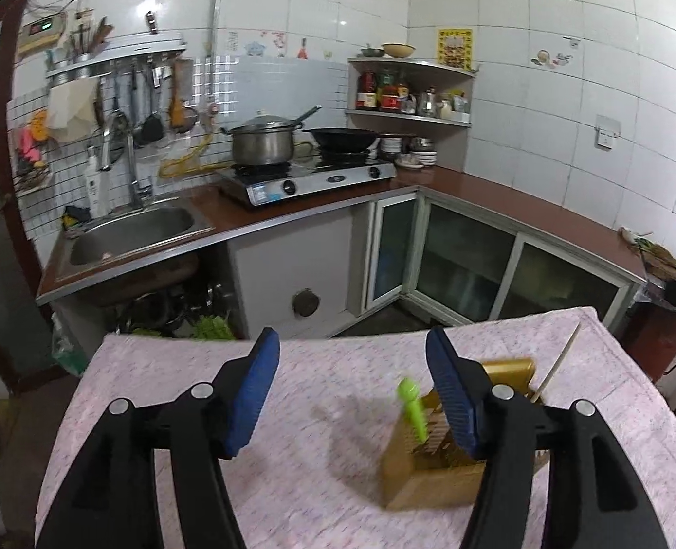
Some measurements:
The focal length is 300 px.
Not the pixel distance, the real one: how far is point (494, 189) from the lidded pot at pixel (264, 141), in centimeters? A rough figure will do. 119 cm
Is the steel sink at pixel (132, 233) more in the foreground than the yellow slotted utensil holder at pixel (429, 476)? No
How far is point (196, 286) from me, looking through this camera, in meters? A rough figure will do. 1.25 m
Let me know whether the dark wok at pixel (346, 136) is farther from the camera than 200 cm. No
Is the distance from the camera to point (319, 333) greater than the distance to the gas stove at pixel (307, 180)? Yes
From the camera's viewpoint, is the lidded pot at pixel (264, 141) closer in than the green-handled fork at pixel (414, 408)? No
